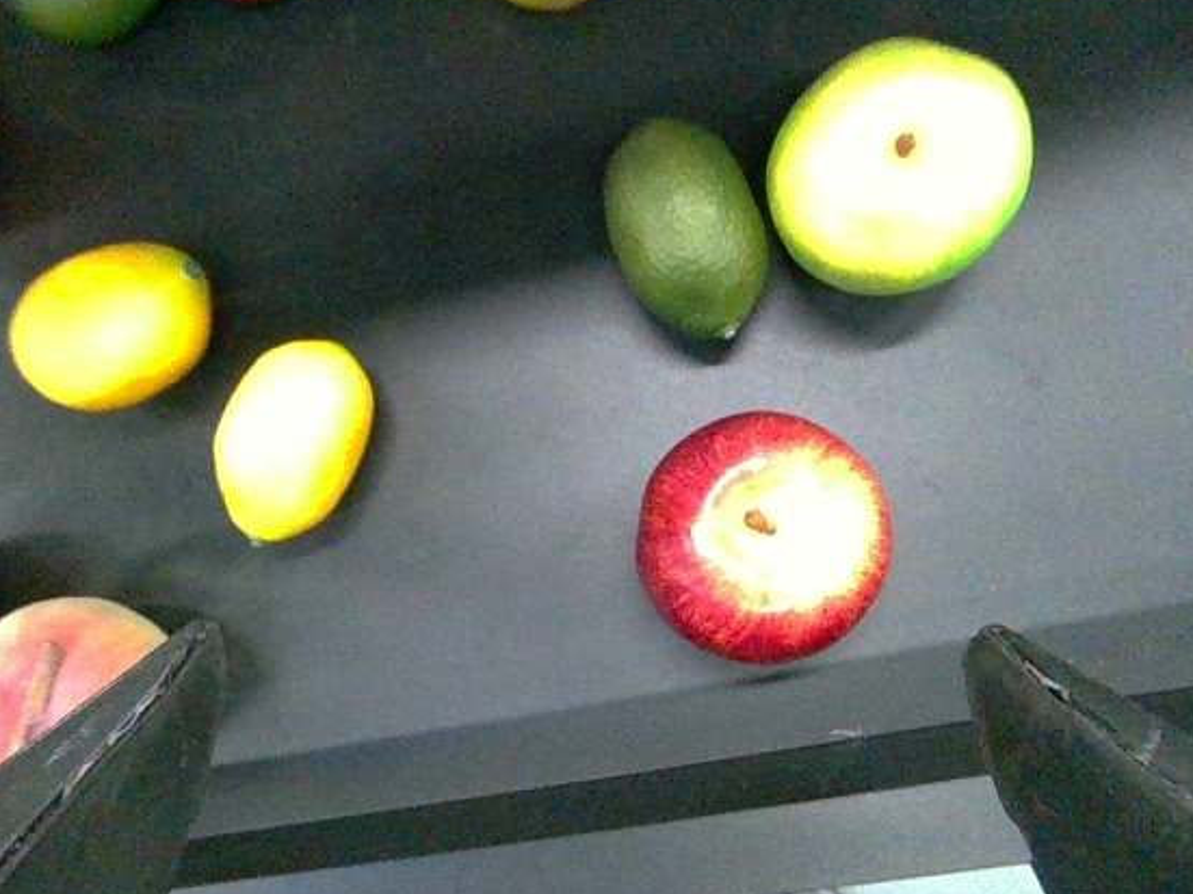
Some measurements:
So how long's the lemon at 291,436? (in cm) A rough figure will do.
8
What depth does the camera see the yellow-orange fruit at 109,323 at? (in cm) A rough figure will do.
35
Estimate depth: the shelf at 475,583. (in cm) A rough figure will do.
35
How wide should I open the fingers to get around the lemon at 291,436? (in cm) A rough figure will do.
6
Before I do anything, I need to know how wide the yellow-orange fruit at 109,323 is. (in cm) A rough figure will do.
8
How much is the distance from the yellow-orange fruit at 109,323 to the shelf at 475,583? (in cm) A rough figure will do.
18
